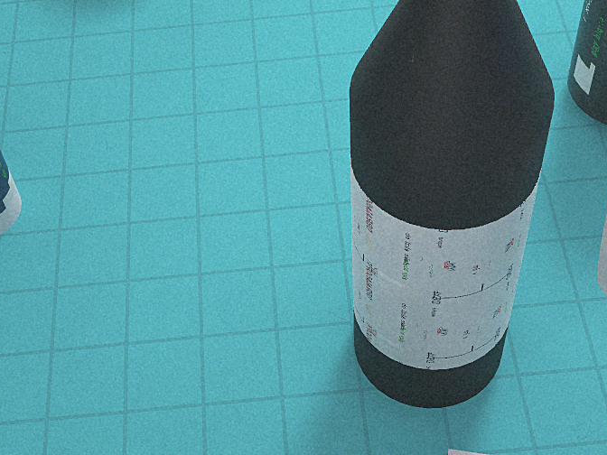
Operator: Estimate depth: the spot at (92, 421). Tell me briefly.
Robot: The spot at (92, 421) sits about 0.528m away.
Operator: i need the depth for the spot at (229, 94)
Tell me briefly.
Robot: About 0.657m.
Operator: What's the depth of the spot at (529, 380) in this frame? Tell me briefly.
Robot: 0.530m, roughly.
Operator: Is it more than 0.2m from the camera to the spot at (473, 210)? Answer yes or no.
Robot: yes
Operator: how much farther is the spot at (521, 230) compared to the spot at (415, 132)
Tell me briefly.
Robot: Looks like 0.058m.
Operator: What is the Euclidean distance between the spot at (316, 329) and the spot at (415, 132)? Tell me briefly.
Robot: Roughly 0.205m in a straight line.
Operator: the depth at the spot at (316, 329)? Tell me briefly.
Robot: It's roughly 0.554m from the lens.
